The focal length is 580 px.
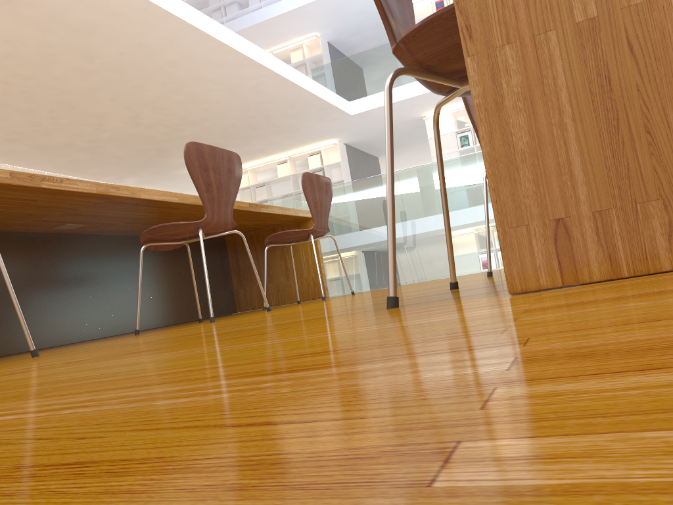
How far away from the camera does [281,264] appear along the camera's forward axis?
409 cm

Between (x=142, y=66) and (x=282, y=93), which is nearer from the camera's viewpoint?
(x=142, y=66)

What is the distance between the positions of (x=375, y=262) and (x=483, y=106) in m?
3.34

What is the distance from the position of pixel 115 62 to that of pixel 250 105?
2.14 metres

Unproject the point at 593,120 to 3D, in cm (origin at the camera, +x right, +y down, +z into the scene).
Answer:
(26, -14, 60)

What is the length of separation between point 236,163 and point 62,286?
1.16 meters

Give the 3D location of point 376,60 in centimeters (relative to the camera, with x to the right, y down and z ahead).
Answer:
(63, -303, 921)

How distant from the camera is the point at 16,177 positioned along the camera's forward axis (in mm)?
1929

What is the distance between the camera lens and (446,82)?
95 centimetres

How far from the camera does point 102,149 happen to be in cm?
925

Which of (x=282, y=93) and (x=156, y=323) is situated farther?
(x=282, y=93)

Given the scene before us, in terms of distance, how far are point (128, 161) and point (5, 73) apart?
355 cm

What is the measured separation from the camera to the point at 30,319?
2.70 m

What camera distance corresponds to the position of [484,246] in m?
3.74

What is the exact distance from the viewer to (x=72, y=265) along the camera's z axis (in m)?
2.98

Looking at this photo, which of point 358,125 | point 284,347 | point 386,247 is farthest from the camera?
point 358,125

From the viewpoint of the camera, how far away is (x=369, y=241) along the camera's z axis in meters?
3.99

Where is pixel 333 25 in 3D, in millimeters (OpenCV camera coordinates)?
(-53, -4092, 10504)

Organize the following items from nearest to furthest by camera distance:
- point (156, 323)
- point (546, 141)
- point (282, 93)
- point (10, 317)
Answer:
point (546, 141) → point (10, 317) → point (156, 323) → point (282, 93)

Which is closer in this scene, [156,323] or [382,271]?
[156,323]

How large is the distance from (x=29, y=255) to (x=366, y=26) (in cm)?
927

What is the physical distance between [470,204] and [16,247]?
8.51 ft

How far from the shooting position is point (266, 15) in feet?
32.4
